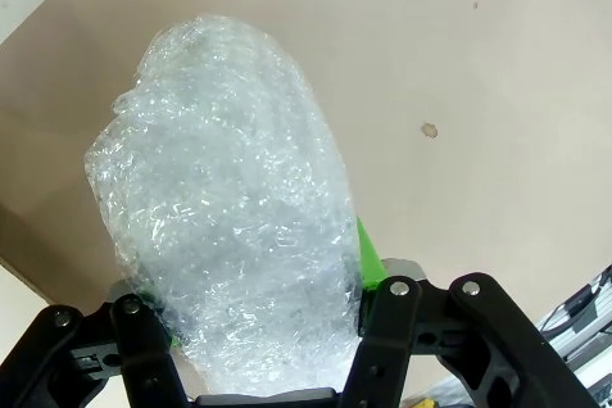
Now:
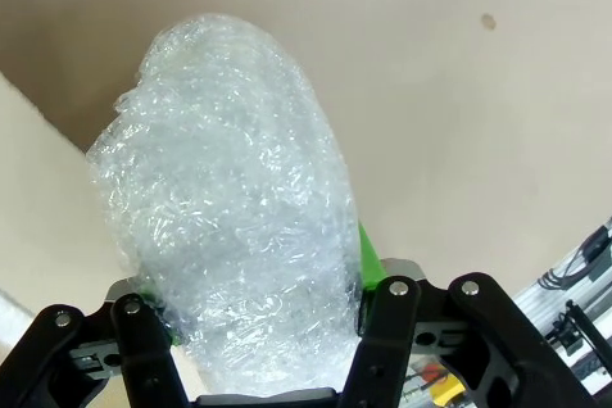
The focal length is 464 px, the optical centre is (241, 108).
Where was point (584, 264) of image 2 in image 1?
[566, 318]
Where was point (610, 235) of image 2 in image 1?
[593, 291]
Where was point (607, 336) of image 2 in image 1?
[589, 385]
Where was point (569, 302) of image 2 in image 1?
hidden
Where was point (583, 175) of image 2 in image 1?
[543, 259]
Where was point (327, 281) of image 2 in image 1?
moved
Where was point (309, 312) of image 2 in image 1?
moved
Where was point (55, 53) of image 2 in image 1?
[16, 156]
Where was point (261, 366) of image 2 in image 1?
moved
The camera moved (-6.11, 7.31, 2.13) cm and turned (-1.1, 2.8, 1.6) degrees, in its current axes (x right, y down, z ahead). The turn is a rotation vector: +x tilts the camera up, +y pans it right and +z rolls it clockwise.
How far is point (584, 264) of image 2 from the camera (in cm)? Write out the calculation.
Same point in image 1: (566, 318)
Lens distortion: too large to triangulate
Depth ≈ 68.3 cm
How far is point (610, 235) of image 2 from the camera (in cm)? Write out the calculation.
Same point in image 1: (593, 291)
Lens distortion: too large to triangulate
Depth ≈ 65.3 cm
